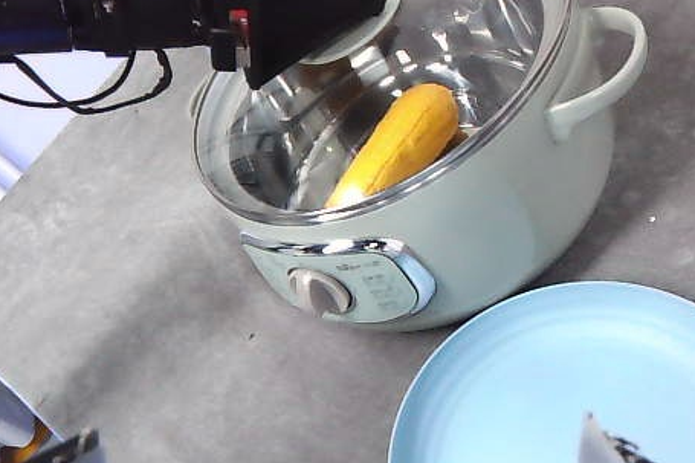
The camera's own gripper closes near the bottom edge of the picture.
Prompt: The corn seen at (400,141), left or right of the fingertips, and how much?
Response: 0.034 m right

Prompt: The plate seen at (520,456), left or right of the fingertips, and how much?
Response: 0.095 m right

Prompt: As seen by the hand camera, should the hand move up or down to line up on the corn seen at (400,141)?
Response: up

Prompt: How far must the jaws travel forward to reach the level of the plate seen at (520,456)?
Response: 0.211 m

Prompt: From the tips of the fingers, how far forward along the approach axis is the corn seen at (400,141)?
Response: 0.329 m

Prompt: In the gripper's own frame, what's the up/down move from the current aim to the plate seen at (520,456)?
Response: 0.137 m down

